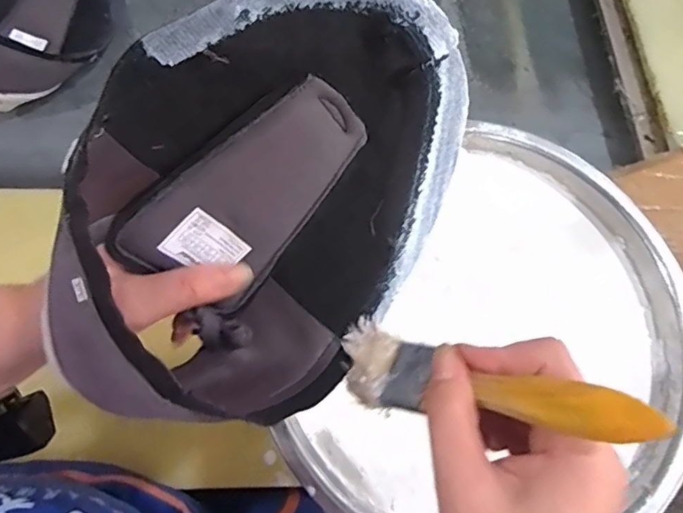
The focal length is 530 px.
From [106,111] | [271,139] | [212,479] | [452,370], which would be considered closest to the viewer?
[106,111]

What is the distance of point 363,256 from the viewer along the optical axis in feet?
1.014

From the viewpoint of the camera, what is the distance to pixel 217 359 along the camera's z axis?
296 mm

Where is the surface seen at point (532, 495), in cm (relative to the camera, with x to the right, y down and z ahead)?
(7.2, 8.9, 21.7)

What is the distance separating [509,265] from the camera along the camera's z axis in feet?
1.538

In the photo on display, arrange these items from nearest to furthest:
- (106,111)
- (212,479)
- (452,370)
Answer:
(106,111), (452,370), (212,479)

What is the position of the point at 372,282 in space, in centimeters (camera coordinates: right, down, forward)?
(1.8, 1.3, 30.9)

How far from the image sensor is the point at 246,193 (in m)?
0.279

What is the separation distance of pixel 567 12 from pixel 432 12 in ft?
1.855

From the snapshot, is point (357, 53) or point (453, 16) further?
point (453, 16)

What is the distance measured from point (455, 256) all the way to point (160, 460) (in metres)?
0.298

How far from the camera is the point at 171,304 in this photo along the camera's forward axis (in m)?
0.278

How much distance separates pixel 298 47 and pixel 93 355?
0.164 metres

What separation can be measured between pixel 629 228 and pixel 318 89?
326 mm

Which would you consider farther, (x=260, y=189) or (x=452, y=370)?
(x=260, y=189)

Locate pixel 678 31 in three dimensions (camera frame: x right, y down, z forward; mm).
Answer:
(422, -282, 634)

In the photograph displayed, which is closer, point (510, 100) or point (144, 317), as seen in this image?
point (144, 317)

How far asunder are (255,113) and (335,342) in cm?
13.3

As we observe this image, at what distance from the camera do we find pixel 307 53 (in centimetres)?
25.4

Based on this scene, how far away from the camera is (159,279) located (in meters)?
0.278

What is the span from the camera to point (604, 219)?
469mm

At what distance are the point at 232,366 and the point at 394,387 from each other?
8.6cm

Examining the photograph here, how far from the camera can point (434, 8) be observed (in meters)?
0.262
